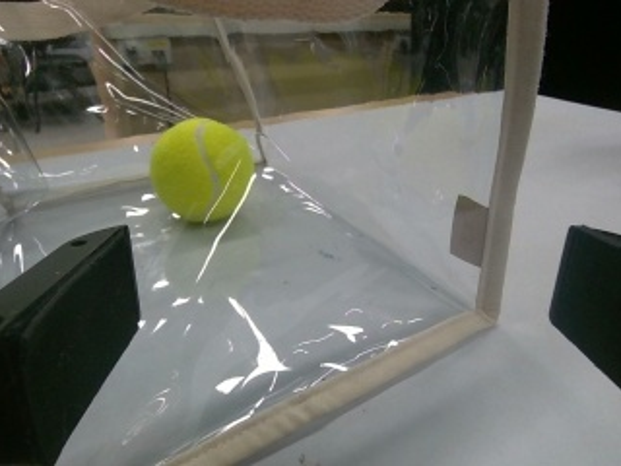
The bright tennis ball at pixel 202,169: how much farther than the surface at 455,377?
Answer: 0.089 m
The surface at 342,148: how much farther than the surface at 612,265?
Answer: 0.353 m
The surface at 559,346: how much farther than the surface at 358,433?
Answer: 0.042 m
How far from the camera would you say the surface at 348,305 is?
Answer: 0.212 m
